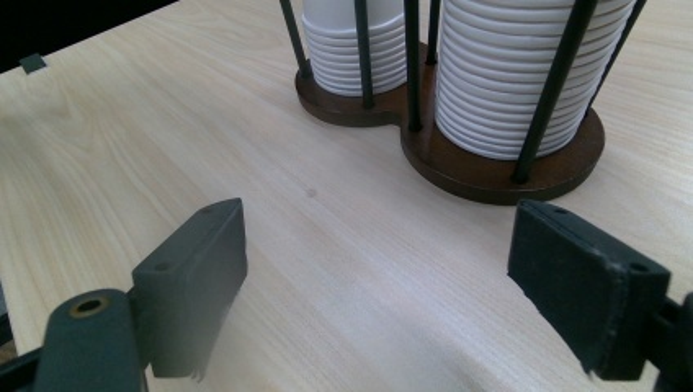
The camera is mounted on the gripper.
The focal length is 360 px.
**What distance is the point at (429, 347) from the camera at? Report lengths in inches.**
5 in

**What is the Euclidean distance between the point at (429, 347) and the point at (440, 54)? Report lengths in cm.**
13 cm

